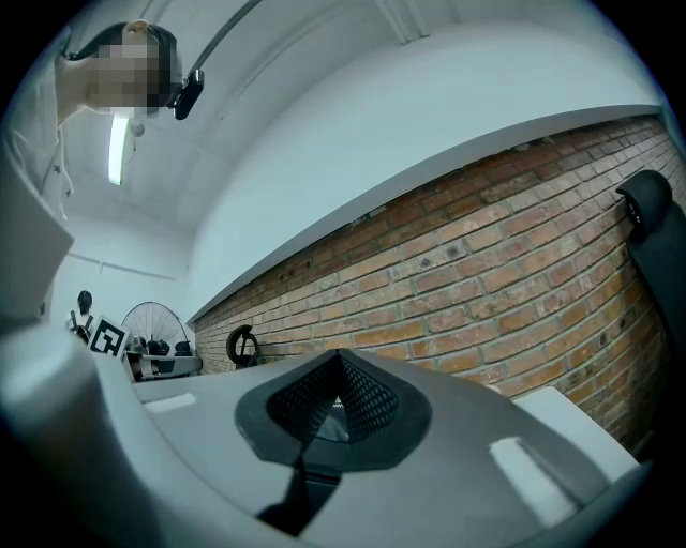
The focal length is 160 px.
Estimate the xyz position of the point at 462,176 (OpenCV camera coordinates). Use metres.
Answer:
(0.389, -0.311, 0.409)

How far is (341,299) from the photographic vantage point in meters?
0.57

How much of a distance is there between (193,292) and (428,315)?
2295 mm

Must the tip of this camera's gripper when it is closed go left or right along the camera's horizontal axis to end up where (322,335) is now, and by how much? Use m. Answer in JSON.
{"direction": "left", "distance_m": 0.071}

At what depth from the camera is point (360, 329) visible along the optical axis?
0.51 meters

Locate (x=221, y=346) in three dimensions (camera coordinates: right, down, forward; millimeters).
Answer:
(-1040, 641, 1126)

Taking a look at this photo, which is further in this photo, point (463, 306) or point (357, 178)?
point (357, 178)

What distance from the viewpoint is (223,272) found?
94.8 cm

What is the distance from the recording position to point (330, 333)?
1.874 feet

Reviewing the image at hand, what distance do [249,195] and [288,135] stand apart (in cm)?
49.1

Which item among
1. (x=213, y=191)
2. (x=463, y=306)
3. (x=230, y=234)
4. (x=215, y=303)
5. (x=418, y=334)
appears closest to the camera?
(x=463, y=306)

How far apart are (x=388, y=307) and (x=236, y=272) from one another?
0.82m

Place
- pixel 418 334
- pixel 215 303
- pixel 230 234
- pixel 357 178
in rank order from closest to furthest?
pixel 418 334 → pixel 357 178 → pixel 230 234 → pixel 215 303

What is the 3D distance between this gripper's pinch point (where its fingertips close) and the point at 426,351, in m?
0.41

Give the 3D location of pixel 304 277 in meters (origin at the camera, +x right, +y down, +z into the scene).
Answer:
(-0.165, 0.026, 0.699)

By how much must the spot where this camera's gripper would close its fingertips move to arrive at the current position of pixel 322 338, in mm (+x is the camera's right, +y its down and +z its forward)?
(-71, 202, 480)

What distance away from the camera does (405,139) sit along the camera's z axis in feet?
1.29

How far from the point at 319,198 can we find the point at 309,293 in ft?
1.24

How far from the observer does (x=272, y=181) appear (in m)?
0.80

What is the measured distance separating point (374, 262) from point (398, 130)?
1.507 ft

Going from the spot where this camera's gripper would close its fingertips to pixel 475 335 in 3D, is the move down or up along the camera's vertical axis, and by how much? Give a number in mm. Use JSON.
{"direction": "down", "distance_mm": 111}

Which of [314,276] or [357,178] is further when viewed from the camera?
[314,276]

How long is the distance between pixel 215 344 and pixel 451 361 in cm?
175.7

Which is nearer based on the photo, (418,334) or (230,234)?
(418,334)

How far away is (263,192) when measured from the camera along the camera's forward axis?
832 millimetres

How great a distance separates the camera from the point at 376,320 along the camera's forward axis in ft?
1.60

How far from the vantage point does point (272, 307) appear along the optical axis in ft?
2.59
